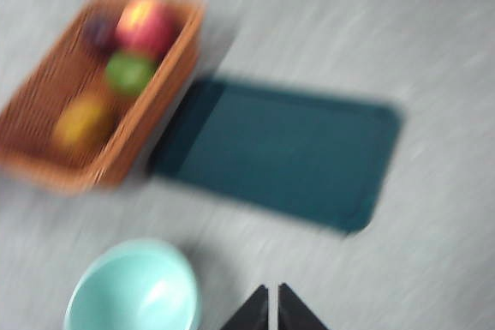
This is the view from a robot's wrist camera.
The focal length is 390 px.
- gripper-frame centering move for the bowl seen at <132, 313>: left 14.0 cm, down 17.1 cm
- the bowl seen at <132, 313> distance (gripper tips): 31.2 cm
